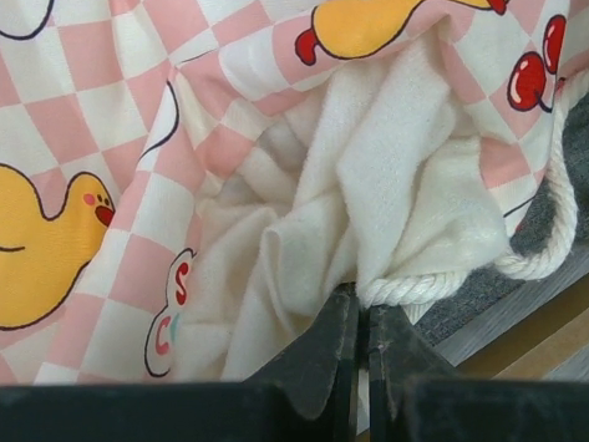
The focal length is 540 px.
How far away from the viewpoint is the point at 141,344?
0.424ft

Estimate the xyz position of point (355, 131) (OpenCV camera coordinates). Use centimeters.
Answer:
(1.4, -2.0, 12.2)

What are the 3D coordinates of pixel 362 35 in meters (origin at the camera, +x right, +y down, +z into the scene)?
(0.015, -0.041, 0.118)

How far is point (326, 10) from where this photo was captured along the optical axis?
122 millimetres

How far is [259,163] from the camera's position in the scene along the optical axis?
0.488 ft

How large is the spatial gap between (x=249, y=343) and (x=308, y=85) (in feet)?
0.211

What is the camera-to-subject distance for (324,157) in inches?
5.00

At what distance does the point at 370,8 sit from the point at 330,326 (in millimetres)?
69

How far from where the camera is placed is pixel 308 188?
12.8 centimetres

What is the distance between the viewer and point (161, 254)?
5.28 inches

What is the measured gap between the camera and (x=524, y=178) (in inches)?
5.03

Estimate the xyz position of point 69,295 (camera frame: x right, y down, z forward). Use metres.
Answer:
(-0.052, 0.018, 0.133)

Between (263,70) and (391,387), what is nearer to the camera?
(391,387)

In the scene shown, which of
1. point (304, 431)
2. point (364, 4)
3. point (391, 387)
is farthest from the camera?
point (364, 4)

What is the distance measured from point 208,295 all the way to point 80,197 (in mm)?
40

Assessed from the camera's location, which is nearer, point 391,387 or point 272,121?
point 391,387

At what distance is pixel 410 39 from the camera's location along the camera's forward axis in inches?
4.63

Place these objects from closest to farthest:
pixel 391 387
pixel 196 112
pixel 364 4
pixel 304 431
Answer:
pixel 304 431 → pixel 391 387 → pixel 364 4 → pixel 196 112

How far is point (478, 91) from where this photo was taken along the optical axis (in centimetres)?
11.8

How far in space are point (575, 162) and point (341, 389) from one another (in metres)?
0.169

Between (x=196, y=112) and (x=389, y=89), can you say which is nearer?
(x=389, y=89)

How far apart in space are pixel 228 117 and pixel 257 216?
27mm
